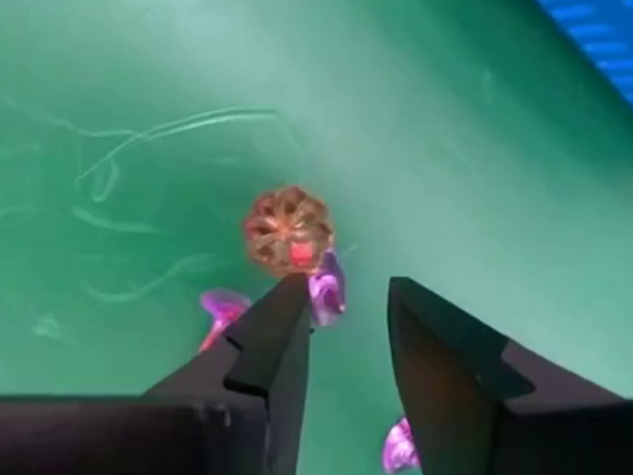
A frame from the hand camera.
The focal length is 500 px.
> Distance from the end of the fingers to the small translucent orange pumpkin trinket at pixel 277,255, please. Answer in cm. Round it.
3
